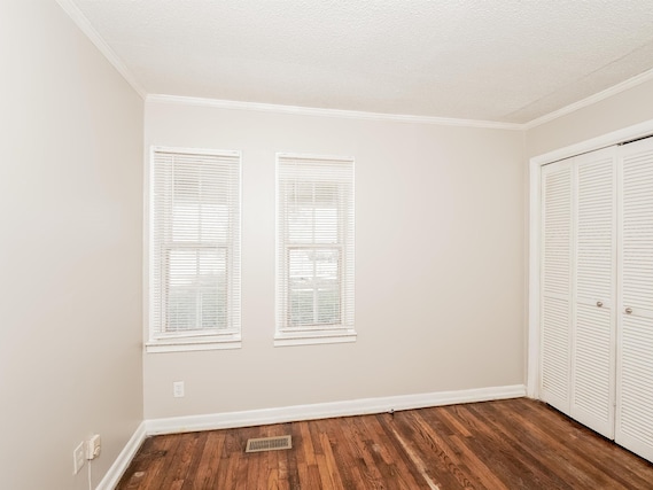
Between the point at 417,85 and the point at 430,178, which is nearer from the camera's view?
the point at 417,85

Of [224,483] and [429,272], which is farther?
[429,272]

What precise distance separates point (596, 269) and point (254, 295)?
2.76m

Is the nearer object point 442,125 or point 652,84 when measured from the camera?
point 652,84

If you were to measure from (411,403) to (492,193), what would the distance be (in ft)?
6.98

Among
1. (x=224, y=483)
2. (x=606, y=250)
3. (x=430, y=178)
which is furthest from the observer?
(x=430, y=178)

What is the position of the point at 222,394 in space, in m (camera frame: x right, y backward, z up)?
(-0.85, -2.85, -1.21)

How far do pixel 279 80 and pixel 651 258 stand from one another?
2853mm

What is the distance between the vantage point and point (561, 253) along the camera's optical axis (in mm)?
2989

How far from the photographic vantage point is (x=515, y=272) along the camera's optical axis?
3349mm

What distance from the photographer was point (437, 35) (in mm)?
1899

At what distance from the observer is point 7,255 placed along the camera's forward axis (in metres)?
1.34

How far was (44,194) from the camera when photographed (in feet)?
5.10

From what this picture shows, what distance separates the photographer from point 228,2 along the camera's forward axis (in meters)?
1.69

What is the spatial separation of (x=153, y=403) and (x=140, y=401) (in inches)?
4.2

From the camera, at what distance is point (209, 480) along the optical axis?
2209mm

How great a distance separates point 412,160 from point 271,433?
8.59 ft

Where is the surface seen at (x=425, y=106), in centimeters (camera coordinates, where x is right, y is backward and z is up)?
(85, -293, 119)

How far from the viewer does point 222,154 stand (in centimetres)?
285

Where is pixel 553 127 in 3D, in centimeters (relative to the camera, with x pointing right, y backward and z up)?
(204, -303, 105)

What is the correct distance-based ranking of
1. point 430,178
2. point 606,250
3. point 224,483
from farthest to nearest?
point 430,178 > point 606,250 > point 224,483

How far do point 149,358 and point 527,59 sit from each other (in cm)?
341

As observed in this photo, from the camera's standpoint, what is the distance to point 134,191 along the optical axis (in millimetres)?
2595
